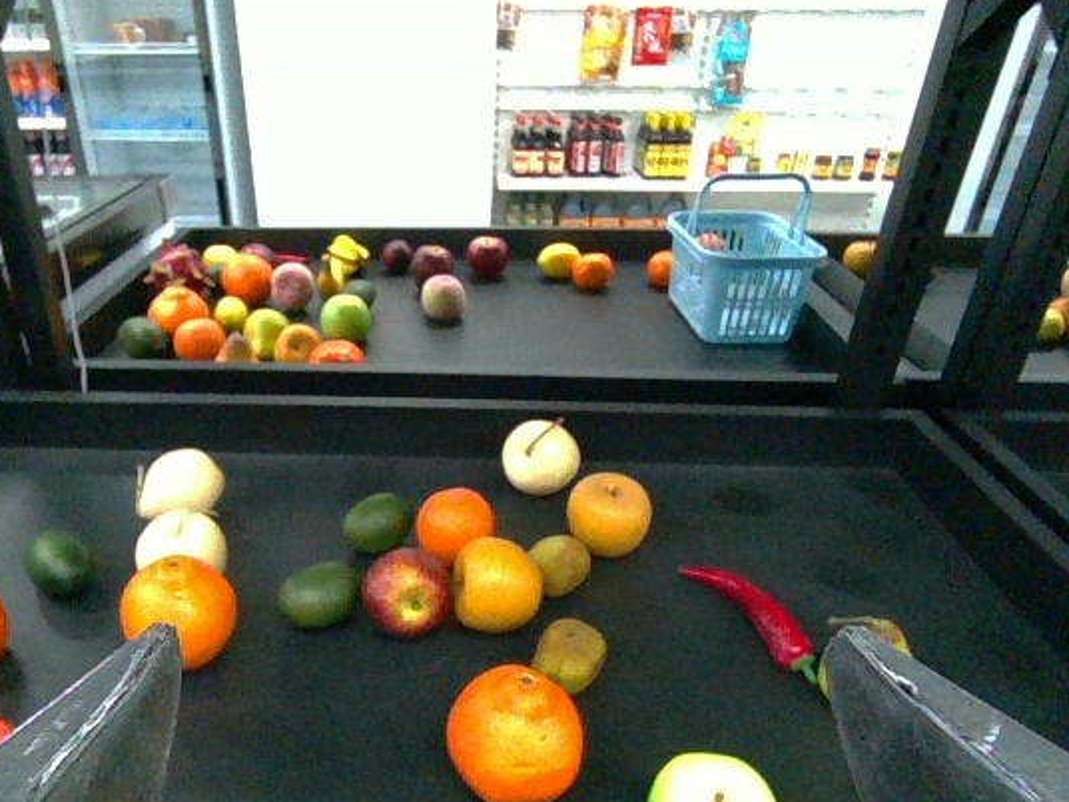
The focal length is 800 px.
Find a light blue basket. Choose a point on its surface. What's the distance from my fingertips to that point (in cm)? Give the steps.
Where the fingertips would meet: at (495, 657), depth: about 10.0 cm
Light blue basket: at (740, 294), depth: about 134.2 cm
Forward = object depth - fingertip depth = 134.2 - 10.0 = 124.2 cm
Right of the fingertips: about 51.4 cm
Down from the fingertips: about -33.5 cm
Total distance = sqrt(forward^2 + right^2 + down^2) = sqrt(124.2^2 + 51.4^2 + (-33.5)^2) = 138.5 cm
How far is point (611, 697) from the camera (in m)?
0.661
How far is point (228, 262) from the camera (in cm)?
162.7
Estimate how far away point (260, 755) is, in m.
0.612
